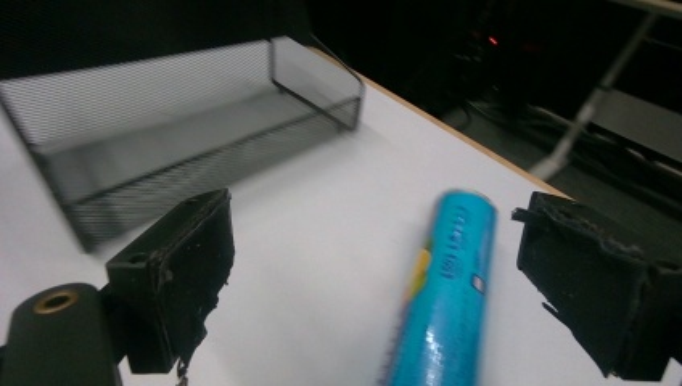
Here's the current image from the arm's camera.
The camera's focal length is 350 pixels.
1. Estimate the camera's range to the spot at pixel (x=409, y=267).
Around 0.306m
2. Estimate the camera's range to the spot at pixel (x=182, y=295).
Around 0.068m
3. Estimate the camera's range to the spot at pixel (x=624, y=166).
Around 1.701m
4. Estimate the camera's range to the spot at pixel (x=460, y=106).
Around 1.922m
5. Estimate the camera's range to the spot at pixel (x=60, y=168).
Around 0.344m
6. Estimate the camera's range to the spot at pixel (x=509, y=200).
Around 0.389m
